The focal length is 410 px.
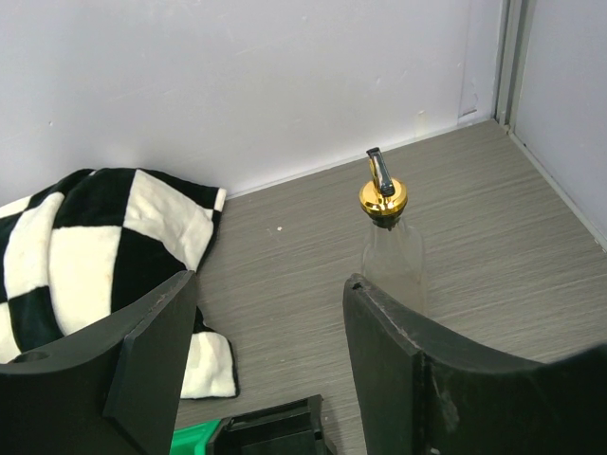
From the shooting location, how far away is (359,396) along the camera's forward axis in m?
0.12

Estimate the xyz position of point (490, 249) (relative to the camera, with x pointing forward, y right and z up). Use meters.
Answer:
(0.557, 0.246, -0.030)

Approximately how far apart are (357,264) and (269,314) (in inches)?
5.62

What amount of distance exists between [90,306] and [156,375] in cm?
43.5

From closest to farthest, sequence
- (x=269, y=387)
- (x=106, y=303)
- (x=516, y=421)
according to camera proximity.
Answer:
(x=516, y=421) → (x=106, y=303) → (x=269, y=387)

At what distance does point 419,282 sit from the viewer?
1.198ft

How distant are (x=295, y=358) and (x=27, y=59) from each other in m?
0.55

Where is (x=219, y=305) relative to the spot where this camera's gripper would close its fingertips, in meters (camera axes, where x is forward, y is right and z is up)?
(0.455, -0.112, -0.097)

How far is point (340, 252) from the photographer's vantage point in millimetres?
612

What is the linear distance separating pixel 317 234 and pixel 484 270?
0.24m

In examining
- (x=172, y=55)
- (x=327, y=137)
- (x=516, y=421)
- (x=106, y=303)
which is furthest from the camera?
(x=327, y=137)

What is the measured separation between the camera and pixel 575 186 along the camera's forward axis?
0.60 meters

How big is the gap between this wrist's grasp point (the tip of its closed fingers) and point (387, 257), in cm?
21.2

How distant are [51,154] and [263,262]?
1.316 feet

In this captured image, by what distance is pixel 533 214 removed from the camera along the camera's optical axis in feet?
1.89

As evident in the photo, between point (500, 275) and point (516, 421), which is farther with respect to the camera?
point (500, 275)

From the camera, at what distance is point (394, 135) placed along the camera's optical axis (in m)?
0.74

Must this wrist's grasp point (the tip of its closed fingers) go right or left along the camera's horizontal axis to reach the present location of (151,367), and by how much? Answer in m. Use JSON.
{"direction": "left", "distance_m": 0.023}

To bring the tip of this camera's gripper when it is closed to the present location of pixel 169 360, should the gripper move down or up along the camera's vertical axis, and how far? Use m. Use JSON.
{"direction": "down", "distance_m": 0.017}

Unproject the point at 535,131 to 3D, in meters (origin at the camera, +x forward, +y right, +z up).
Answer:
(0.666, 0.362, 0.151)

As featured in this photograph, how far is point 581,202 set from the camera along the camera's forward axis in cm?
58.6

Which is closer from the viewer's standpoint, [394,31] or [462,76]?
[394,31]

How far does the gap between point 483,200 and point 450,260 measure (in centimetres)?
11.6

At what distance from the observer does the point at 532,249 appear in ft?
1.78

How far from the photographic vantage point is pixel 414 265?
35.1 centimetres

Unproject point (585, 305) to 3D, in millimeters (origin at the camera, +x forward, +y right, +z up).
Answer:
(483, 318, -89)
